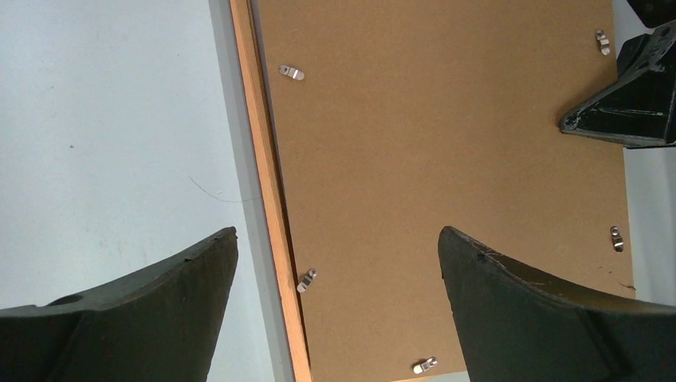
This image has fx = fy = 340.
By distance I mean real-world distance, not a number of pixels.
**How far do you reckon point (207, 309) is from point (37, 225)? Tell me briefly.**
approx 0.252 metres

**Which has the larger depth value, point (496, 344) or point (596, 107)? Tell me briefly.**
Point (596, 107), I'd say.

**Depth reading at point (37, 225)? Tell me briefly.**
About 0.272 metres.

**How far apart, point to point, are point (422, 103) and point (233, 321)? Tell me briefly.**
roughly 0.259 metres

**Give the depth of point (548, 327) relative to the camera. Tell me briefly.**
Approximately 0.070 metres.

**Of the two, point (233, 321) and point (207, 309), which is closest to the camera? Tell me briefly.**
Point (207, 309), it seems.

